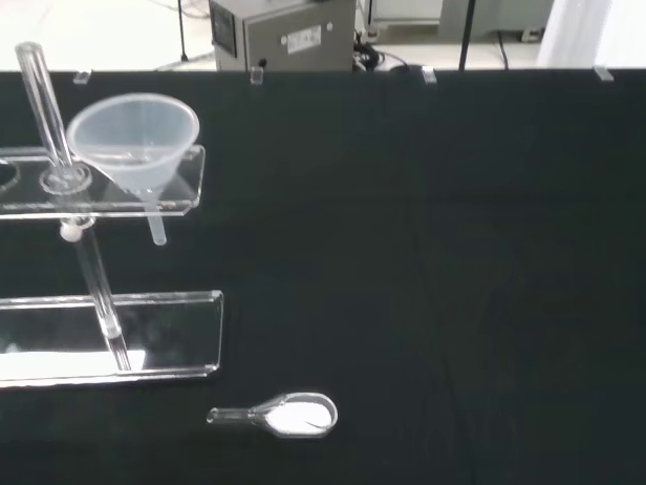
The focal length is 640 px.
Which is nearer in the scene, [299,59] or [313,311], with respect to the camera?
[313,311]

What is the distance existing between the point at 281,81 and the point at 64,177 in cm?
56.5

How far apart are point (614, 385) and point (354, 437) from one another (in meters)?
0.241

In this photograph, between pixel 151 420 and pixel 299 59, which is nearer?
pixel 151 420

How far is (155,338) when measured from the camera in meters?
0.600

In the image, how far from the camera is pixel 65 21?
2.786 metres

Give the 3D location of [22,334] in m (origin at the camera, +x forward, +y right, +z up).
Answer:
(0.601, -0.279, -0.085)

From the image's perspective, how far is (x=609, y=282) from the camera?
2.217 ft

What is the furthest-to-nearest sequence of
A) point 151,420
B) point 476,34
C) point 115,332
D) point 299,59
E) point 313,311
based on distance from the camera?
point 476,34 → point 299,59 → point 313,311 → point 115,332 → point 151,420

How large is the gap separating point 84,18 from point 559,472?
2856 millimetres

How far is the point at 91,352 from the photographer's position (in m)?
0.587

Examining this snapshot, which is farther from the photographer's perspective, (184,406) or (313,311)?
(313,311)

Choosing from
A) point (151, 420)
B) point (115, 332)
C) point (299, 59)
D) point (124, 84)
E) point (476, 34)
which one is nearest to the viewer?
point (151, 420)

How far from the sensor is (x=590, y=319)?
635 mm

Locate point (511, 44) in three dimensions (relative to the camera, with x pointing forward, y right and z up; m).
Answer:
(2.721, 0.794, 0.836)

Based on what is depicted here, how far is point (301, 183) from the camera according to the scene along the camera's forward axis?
79.3cm

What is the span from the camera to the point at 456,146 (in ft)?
2.838

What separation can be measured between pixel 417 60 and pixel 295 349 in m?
2.185

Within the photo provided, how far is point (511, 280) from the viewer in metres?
0.674

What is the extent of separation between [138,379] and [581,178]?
58.3cm

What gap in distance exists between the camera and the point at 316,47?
6.630 feet

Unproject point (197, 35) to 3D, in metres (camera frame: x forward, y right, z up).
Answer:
(2.703, -0.524, 0.869)

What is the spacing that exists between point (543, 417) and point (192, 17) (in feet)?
8.746
